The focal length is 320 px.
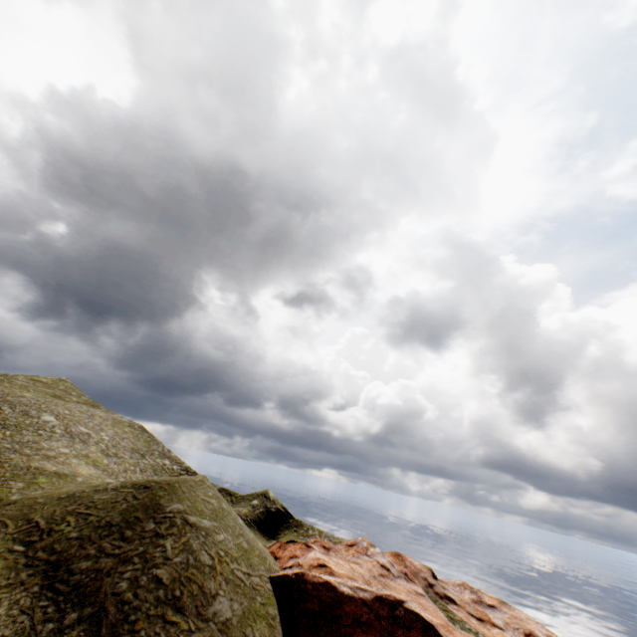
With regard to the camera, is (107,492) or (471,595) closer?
(107,492)

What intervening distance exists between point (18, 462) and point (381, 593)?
33466 mm

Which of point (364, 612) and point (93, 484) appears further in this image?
point (93, 484)

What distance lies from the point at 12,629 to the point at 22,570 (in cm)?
333

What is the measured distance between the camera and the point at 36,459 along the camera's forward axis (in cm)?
3155

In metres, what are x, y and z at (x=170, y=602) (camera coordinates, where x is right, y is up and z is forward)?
(-7.95, -15.28, 17.12)

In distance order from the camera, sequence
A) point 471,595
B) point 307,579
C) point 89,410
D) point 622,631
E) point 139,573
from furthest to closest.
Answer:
point 622,631, point 89,410, point 471,595, point 307,579, point 139,573

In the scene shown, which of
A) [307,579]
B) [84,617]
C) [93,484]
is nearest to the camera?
[84,617]

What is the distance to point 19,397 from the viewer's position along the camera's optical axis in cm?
4416

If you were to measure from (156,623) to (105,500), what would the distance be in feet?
32.2

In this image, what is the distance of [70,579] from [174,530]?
548 centimetres

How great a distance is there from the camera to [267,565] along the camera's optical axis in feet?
78.8

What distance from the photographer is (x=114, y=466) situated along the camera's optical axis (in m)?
41.9

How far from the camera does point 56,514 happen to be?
21141 millimetres

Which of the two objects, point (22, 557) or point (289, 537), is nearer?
point (22, 557)

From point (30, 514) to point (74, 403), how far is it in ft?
151

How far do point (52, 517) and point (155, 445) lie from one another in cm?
3642

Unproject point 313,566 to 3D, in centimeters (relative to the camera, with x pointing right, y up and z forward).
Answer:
(-42, -1924, 2467)

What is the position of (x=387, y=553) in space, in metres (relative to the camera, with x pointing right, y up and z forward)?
(7.94, -27.02, 36.56)

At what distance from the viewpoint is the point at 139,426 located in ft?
194

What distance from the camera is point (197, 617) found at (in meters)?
17.2

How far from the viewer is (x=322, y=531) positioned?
4044 cm

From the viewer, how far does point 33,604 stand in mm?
15383
